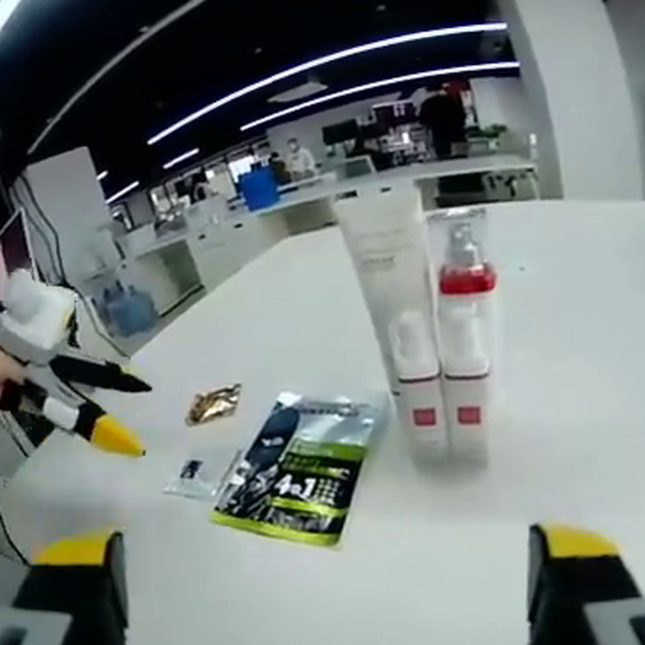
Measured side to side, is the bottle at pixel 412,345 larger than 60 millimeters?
No
